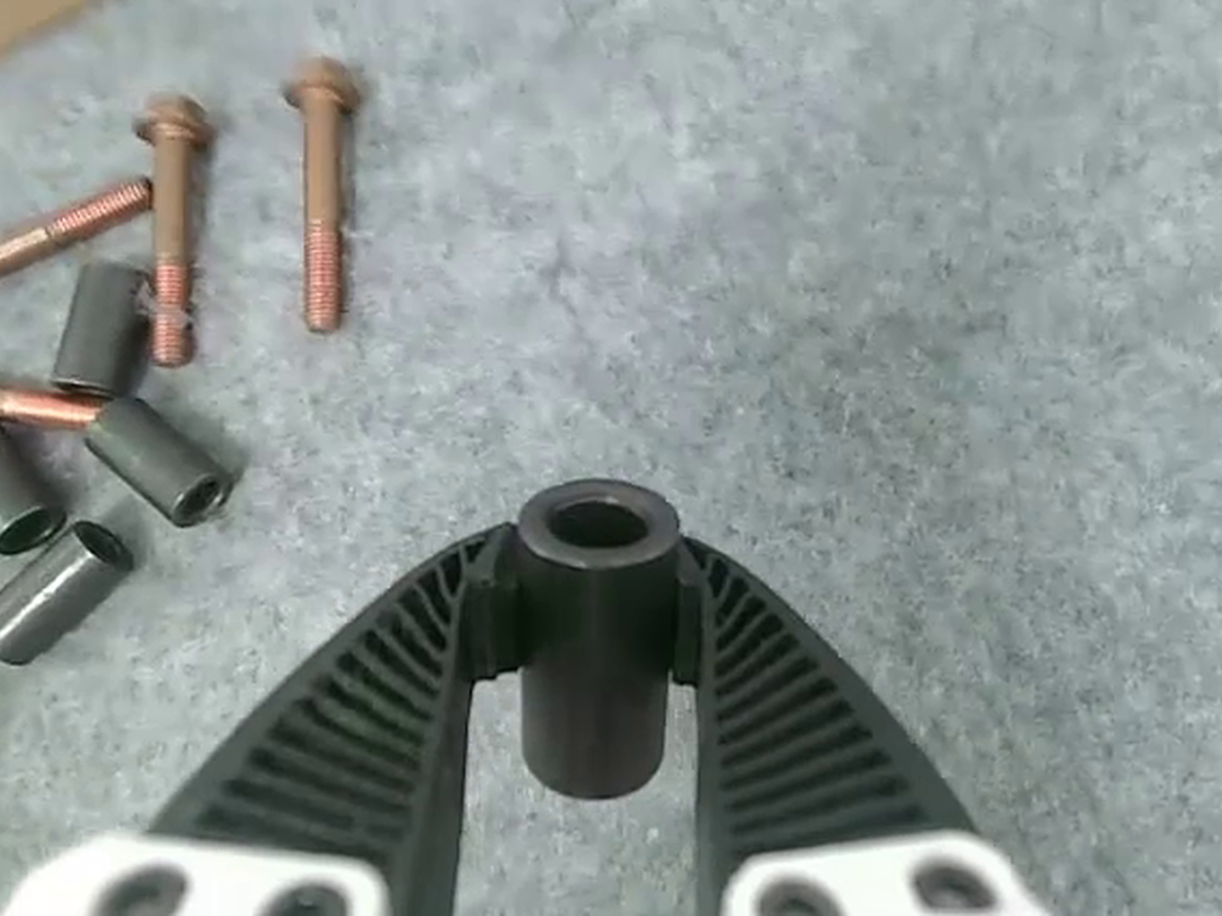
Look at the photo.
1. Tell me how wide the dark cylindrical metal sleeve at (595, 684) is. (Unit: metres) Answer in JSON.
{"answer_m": 0.019}
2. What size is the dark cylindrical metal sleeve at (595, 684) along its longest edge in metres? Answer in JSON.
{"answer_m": 0.043}
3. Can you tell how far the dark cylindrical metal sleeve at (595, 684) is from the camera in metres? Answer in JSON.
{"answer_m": 0.124}
